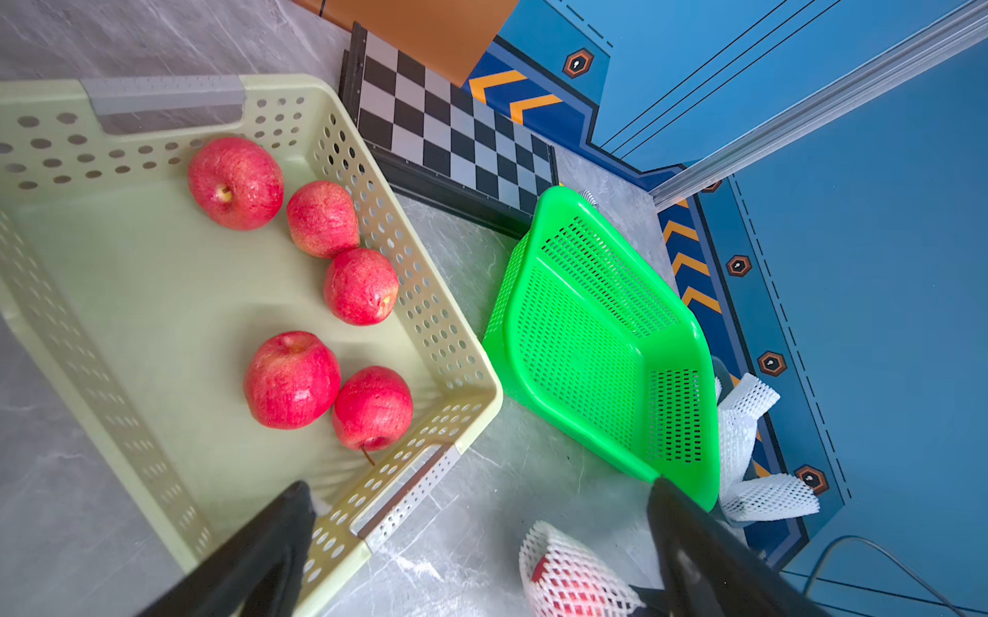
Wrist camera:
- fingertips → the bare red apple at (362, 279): 21.4 cm.
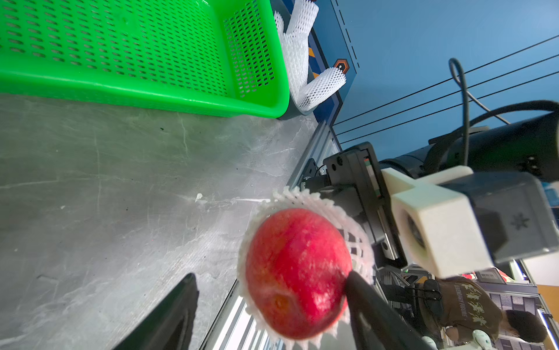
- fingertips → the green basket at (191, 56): 31.9 cm.
